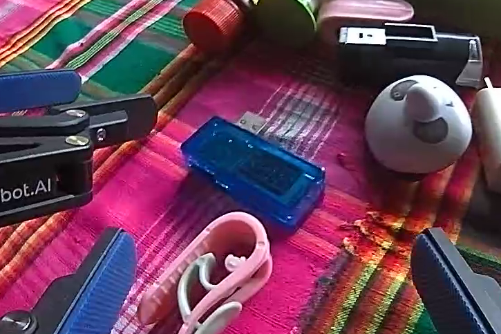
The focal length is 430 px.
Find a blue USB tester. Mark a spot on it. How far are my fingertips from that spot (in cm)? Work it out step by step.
Where the fingertips would meet: pixel (272, 239), depth ≈ 12.9 cm
Blue USB tester: pixel (251, 169), depth ≈ 15.1 cm
Forward = object depth - fingertip depth = 15.1 - 12.9 = 2.2 cm
Right of the fingertips ≈ -0.7 cm
Down from the fingertips ≈ -2.0 cm
Straight-line distance = √(forward² + right² + down²) = √(2.2² + (-0.7)² + (-2.0)²) = 3.1 cm
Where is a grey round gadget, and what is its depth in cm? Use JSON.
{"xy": [417, 125], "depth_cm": 15.1}
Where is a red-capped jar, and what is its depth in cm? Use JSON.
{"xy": [224, 7], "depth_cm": 20.4}
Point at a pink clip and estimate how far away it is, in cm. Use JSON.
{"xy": [213, 281], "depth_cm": 12.7}
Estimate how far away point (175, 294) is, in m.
0.121
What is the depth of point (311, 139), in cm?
17.4
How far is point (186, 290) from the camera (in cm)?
11.9
